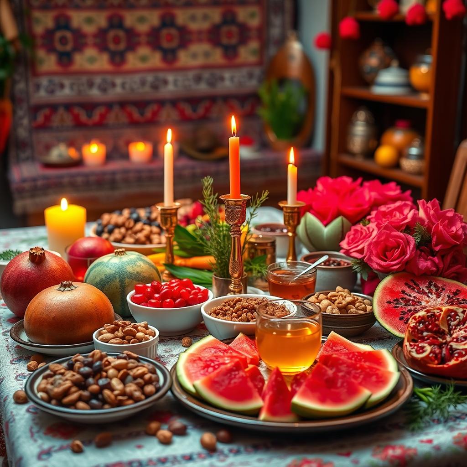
1. Hey, how wide's the white bowl located at [168, 316]? Roughly is fine.
0.1 m wide.
2. Between the two, the brass candlestick located at [235, 234] and the large serving platter located at [299, 425], which is the larger?
That's the large serving platter.
3. Between the fresh herb bunch located at [222, 230] and the brown pomegranate located at [66, 314], what's closest to the camera?
The closer one is the brown pomegranate.
